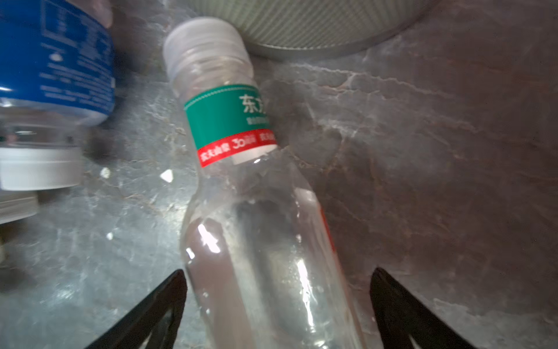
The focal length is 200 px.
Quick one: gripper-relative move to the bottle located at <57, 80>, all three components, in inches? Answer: It's 3.9 in to the left, 3.2 in up and 1.5 in forward.
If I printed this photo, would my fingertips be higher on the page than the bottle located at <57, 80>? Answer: No.
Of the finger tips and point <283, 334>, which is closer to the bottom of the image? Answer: Point <283, 334> is closer to the bottom edge than the finger tips.
